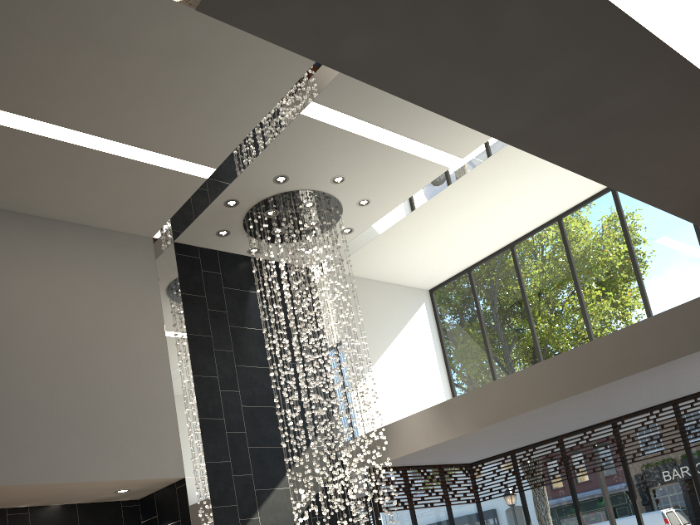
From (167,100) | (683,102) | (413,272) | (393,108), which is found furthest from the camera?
(413,272)

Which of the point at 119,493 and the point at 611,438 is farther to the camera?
the point at 611,438

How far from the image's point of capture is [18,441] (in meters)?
7.08

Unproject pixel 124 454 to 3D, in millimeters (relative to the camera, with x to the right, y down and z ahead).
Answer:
(-2547, 2118, 7743)

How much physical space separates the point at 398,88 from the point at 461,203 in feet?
25.4

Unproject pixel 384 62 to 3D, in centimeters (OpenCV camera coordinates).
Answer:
(10, -60, 245)

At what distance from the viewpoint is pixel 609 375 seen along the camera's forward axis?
24.8ft

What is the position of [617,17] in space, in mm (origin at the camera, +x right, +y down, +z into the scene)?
(825, -732, 2489)

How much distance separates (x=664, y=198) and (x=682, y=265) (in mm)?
6488

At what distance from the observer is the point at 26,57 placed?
255 inches

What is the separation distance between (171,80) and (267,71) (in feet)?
2.90

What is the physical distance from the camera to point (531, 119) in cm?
289

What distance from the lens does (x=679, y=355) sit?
7053 mm

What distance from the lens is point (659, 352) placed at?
7.21 meters

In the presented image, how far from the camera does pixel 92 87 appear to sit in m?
6.91

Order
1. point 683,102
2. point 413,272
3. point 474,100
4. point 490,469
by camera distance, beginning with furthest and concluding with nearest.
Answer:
point 413,272 → point 490,469 → point 683,102 → point 474,100

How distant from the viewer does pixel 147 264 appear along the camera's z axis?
30.1ft

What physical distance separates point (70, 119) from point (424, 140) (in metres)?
3.80

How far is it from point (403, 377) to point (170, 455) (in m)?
4.43

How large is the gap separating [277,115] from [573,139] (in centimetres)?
508

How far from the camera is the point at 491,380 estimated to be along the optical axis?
11479 millimetres

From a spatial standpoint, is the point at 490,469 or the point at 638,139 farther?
the point at 490,469

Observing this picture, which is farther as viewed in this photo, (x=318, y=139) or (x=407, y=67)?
(x=318, y=139)
